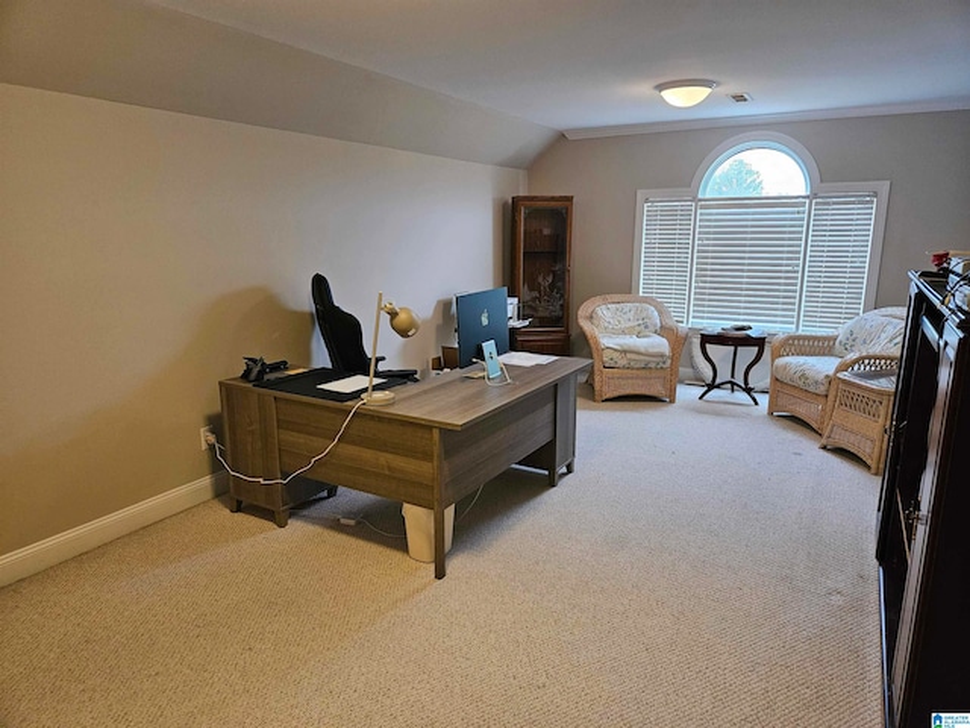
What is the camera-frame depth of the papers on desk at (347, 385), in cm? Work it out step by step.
Edge pixels: (316, 388), (386, 379)
True size across the line of sight ≈ 32.8 cm
Apparent size = √((386 - 316)² + (388 - 379)²) = 71 px
Focal length ≈ 610 px
Depth = focal length × true size / apparent size = 610 × 32.8 / 71 = 281.8 cm
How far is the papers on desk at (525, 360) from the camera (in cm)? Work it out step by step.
Edge pixels: (499, 356), (551, 362)
True size across the line of sight ≈ 29.9 cm
Apparent size = √((551 - 499)² + (362 - 356)²) = 52 px
Depth = focal length × true size / apparent size = 610 × 29.9 / 52 = 350.8 cm
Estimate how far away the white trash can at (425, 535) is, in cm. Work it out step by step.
Edge pixels: (427, 509), (427, 563)
True size across the line of sight ≈ 22.9 cm
Apparent size = 563 - 509 = 54 px
Depth = focal length × true size / apparent size = 610 × 22.9 / 54 = 258.7 cm
